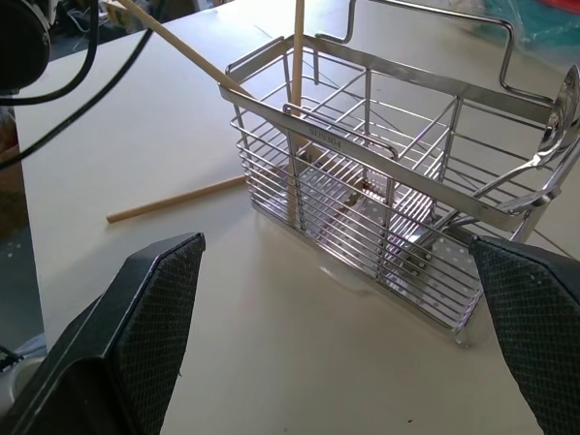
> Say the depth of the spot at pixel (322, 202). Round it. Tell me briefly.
The spot at pixel (322, 202) is at a depth of 33cm.
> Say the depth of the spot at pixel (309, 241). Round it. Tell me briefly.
The spot at pixel (309, 241) is at a depth of 34cm.
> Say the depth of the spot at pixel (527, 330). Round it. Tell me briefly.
The spot at pixel (527, 330) is at a depth of 8cm.
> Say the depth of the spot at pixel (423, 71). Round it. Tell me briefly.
The spot at pixel (423, 71) is at a depth of 24cm.
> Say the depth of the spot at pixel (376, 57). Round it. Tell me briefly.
The spot at pixel (376, 57) is at a depth of 26cm.
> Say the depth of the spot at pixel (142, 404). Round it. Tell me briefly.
The spot at pixel (142, 404) is at a depth of 6cm.
